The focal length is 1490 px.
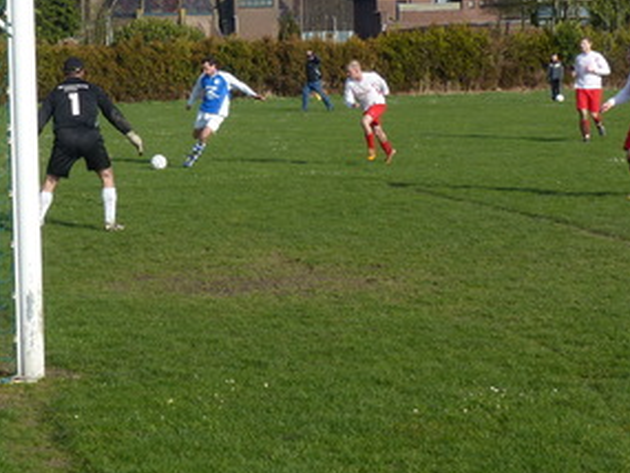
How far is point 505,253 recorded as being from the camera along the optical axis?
14086mm

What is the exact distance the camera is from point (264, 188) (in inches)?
802

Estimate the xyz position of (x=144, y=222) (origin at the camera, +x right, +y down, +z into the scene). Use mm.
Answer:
(-1907, -158, 16627)

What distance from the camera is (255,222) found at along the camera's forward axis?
16.7 m

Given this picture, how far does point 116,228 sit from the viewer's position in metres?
16.0

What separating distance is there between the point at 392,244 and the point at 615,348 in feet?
17.1

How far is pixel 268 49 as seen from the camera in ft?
177

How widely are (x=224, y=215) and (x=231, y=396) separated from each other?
29.6ft

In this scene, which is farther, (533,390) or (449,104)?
(449,104)

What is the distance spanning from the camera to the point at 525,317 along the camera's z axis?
10.8 meters

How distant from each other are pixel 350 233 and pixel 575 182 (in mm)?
5896

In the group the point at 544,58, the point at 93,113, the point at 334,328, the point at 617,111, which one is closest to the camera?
the point at 334,328

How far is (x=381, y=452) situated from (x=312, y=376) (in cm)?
168

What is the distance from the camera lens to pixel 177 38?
2406 inches

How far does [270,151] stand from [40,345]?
18394 mm

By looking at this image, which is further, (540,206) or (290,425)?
(540,206)

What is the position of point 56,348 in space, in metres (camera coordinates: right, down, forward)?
(-1.72, 0.74, 9.82)

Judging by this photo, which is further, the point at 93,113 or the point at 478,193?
the point at 478,193

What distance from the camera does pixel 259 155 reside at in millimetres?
26105

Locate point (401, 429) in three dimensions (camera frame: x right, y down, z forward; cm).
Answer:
(43, 97, 761)

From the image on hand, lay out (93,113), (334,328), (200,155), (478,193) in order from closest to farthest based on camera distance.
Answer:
1. (334,328)
2. (93,113)
3. (478,193)
4. (200,155)

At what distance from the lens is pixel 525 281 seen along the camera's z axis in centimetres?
1242

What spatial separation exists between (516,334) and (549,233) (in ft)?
18.0
